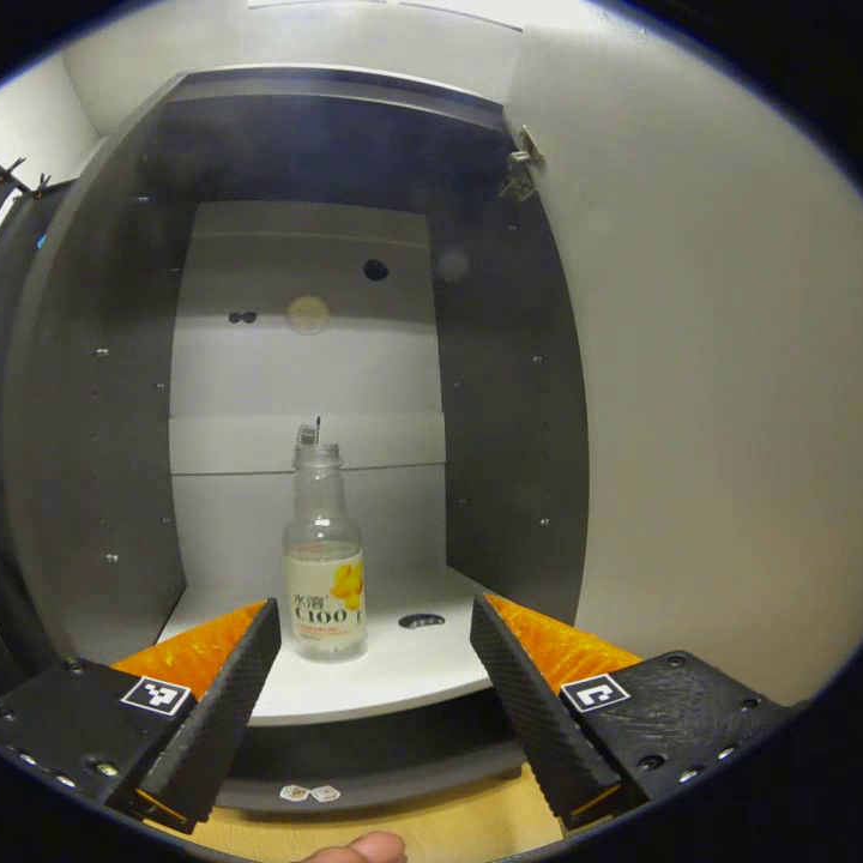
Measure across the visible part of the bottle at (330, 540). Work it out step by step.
Real size ≈ 5.9 cm
Opposite edges: (285, 542), (361, 539)
Apparent size = √((361 - 285)² + (542 - 539)²) = 76 px
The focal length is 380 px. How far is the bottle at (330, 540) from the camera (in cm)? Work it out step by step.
Depth = focal length × real size / apparent size = 380 × 5.9 / 76 = 29.5 cm
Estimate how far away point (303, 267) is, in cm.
47.1
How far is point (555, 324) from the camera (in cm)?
27.3
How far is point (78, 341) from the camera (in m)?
0.178
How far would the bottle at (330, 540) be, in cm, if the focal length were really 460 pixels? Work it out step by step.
Depth = focal length × real size / apparent size = 460 × 5.9 / 76 = 35.7 cm
